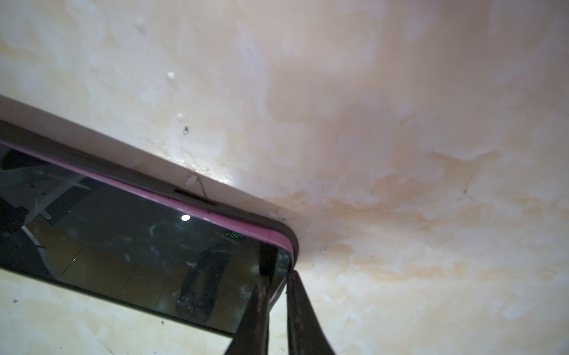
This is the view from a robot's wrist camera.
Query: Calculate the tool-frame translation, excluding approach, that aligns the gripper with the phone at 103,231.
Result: 3.0 inches to the left and 0.9 inches up
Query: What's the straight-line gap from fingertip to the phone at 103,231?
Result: 3.1 inches
